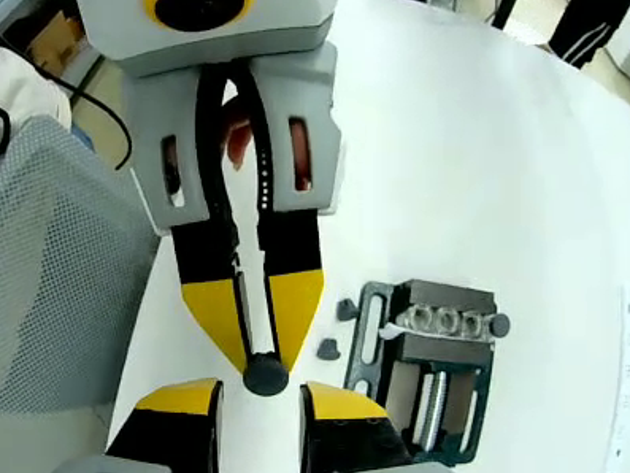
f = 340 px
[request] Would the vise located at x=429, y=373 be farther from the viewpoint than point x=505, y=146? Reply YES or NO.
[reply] NO
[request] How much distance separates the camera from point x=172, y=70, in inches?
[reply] It's about 4.1 inches away.
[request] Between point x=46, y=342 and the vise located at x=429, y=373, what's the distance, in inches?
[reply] Estimated: 12.9 inches.
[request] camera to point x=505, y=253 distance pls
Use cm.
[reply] Estimated at 31.5 centimetres.
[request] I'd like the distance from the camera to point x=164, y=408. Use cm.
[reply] It's about 7.7 centimetres away.
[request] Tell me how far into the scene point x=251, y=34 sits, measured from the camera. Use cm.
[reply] About 8.7 centimetres from the camera.
